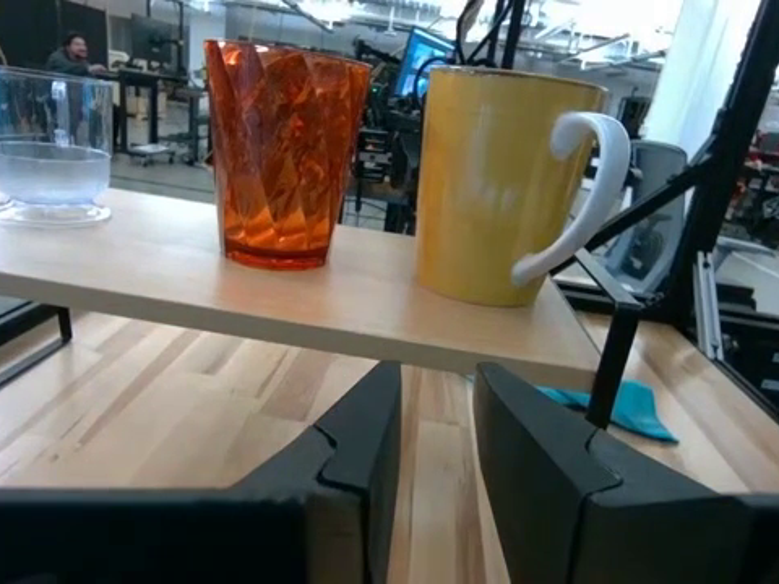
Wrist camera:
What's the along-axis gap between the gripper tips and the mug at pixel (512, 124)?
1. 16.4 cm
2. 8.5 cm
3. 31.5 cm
1. 16.4 cm
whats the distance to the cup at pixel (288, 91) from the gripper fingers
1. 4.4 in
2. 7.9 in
2. 7.9 in
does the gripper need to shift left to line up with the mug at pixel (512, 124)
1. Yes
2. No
2. No
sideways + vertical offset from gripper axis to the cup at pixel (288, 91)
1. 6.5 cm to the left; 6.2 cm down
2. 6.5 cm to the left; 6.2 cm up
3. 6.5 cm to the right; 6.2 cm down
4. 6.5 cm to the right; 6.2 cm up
2. 6.5 cm to the left; 6.2 cm up
